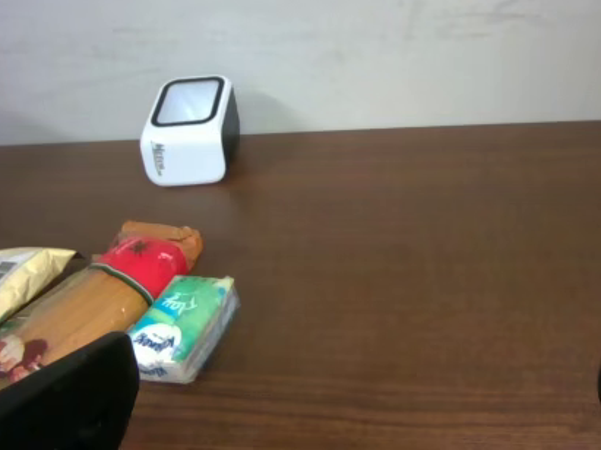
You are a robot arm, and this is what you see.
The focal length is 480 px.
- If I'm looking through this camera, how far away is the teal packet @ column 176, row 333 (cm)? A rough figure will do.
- It's about 30 cm away.
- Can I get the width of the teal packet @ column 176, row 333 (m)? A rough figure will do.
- Roughly 0.07 m.
